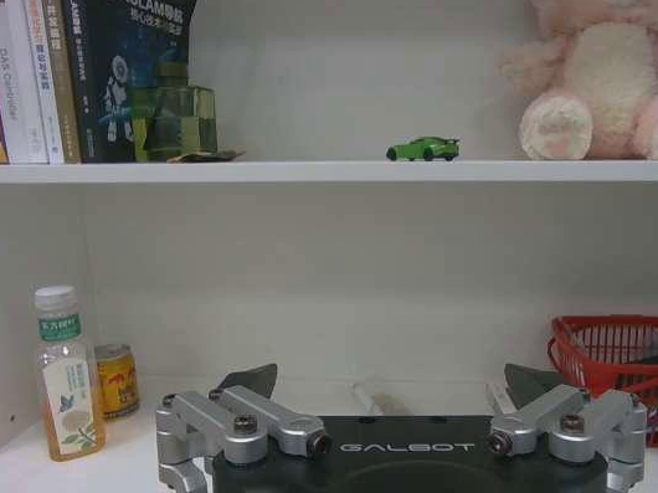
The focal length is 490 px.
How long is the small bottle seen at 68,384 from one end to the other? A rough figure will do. 20 centimeters
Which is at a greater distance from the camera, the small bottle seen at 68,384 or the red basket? the red basket
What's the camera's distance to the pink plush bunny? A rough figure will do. 53 centimeters
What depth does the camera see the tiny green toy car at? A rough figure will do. 49 centimeters
